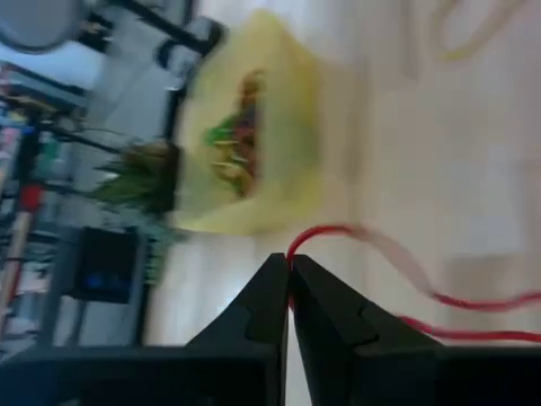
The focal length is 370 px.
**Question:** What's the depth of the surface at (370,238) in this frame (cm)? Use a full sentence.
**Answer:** The camera sees the surface at (370,238) at a depth of 25.6 centimetres.

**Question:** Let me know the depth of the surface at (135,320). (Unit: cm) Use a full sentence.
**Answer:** The surface at (135,320) lies at roughly 48.3 centimetres from the camera.

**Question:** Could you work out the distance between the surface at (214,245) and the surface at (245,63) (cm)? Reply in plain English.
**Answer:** Straight-line distance, the surface at (214,245) to the surface at (245,63): 19.7 centimetres.

